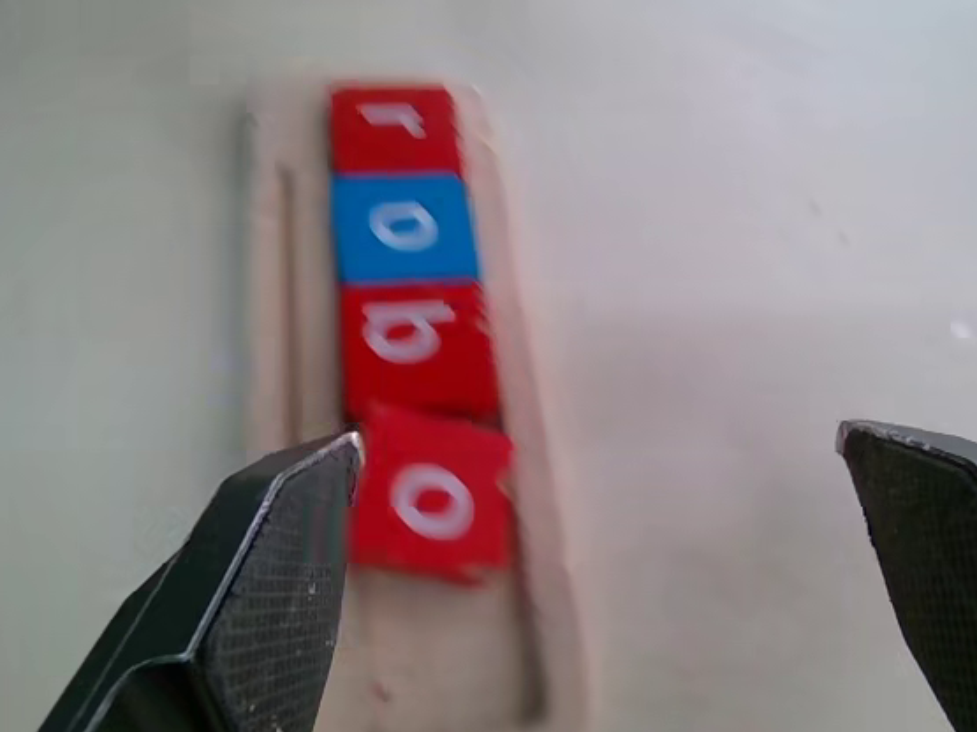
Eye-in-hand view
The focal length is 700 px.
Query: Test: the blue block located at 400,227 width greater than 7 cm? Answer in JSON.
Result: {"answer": false}
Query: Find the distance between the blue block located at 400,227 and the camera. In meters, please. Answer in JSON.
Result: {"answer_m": 0.158}
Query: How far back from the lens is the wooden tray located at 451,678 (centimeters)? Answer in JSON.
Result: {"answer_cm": 12.8}
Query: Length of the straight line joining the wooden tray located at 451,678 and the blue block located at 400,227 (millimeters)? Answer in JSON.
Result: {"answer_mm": 97}
